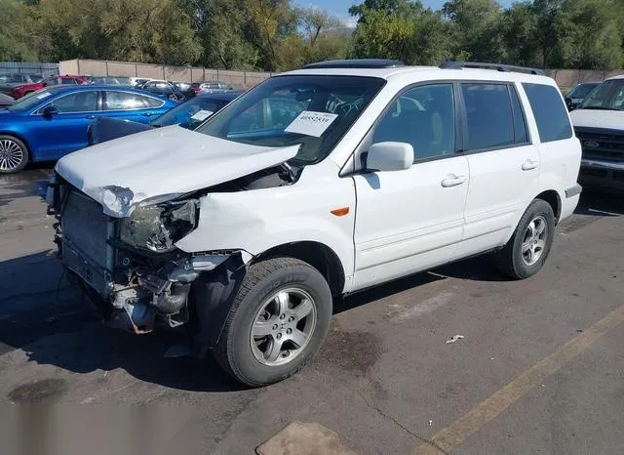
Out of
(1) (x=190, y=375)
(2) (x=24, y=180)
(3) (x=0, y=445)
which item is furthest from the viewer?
(2) (x=24, y=180)

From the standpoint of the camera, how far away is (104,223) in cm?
336

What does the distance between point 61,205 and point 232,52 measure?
5530 cm

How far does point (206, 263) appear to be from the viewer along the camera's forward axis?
316 centimetres

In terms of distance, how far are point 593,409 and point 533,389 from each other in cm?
35

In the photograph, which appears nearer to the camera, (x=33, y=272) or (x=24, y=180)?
(x=33, y=272)

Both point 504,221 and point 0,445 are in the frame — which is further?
point 504,221

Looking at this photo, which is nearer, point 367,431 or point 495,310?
point 367,431

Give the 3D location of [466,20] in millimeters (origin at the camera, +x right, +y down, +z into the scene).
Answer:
(16600, -22255, 62438)

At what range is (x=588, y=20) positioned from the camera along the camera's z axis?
169 feet

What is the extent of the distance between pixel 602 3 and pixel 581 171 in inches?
2038

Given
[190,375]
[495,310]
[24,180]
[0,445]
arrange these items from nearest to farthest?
[0,445]
[190,375]
[495,310]
[24,180]

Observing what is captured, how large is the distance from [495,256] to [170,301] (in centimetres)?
338

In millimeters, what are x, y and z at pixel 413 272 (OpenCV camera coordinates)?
(782, 348, 4461)

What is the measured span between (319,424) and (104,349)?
1682 millimetres

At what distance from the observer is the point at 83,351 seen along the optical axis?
157 inches

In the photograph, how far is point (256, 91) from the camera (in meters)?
4.83

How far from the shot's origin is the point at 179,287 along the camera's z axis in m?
3.17

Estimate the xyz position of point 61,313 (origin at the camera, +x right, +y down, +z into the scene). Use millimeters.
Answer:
(-1951, 673, 4535)

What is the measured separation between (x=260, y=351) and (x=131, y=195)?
1231 millimetres

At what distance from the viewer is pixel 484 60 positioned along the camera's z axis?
5547cm

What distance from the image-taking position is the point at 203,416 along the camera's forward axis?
10.9ft

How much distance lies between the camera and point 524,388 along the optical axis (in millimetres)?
3705
